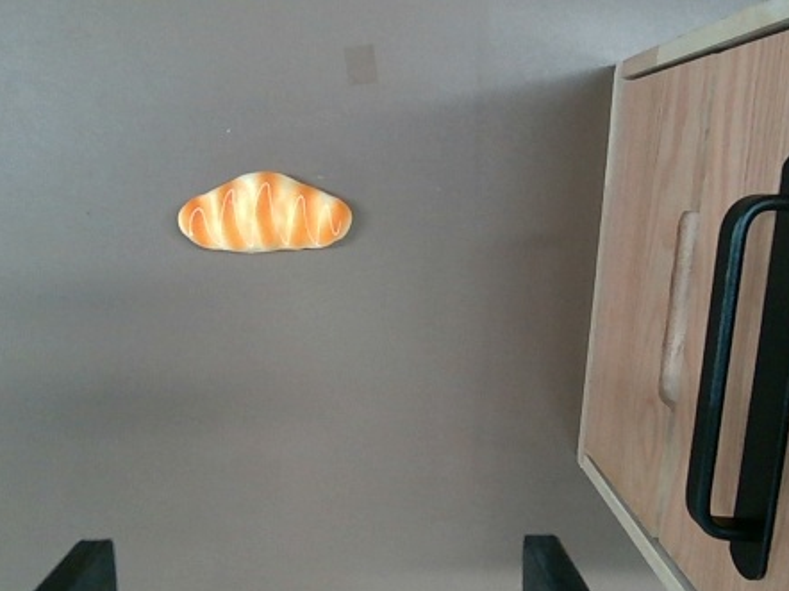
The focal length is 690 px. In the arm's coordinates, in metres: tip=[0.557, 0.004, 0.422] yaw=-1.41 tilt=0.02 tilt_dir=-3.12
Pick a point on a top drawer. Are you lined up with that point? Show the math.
Top drawer: pixel (691, 304)
Going straight down, the gripper lands at: (350, 261)
Error right in the image ~ 0.205 m
Error up in the image ~ -0.004 m
Image right, in the arm's axes = (cos(yaw), sin(yaw)) = (cos(-1.41), sin(-1.41)) = (0.160, -0.987)
Image up, in the arm's axes = (-sin(yaw), cos(yaw)) = (0.987, 0.160)
Move = error right * image right + error up * image up = 0.205 * (0.160, -0.987) + (-0.004) * (0.987, 0.160) = (0.029, -0.203) m
New position = tip + move = (0.557, 0.004) + (0.029, -0.203) = (0.586, -0.199) m
Distance to move = sqrt(0.029**2 + (-0.203)**2) = 0.205 m
Lined up (within 0.02 m)? 0.205 >= 0.02, so no
